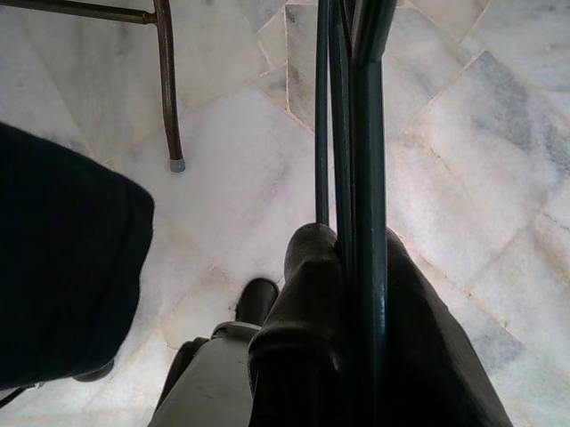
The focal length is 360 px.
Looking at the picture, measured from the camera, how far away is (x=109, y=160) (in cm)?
63.2

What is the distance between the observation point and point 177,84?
644 millimetres

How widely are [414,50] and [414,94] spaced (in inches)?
3.38

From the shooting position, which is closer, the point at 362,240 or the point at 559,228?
the point at 362,240

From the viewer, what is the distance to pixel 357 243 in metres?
0.061

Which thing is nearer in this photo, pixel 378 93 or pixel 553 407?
pixel 378 93

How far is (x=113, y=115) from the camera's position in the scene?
640mm

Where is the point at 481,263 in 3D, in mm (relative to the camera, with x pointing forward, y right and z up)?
(625, 341, -94)

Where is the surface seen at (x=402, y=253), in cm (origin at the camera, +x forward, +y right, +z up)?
(7.7, 2.5, -0.9)

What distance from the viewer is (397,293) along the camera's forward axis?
66mm

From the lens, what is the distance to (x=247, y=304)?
592 mm

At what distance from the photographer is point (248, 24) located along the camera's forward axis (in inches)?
25.68

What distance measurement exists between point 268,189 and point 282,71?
0.216 m

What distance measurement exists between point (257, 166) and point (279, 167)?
0.124 ft

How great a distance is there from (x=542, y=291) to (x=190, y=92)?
0.712 m

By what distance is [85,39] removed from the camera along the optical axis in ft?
2.145

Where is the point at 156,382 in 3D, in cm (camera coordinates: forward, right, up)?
(59.5, -21.6, -28.8)

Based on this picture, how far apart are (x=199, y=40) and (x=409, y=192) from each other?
1.534 feet

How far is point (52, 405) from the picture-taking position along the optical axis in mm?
591

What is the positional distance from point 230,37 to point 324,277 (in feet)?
2.217

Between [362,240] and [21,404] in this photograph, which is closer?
[362,240]
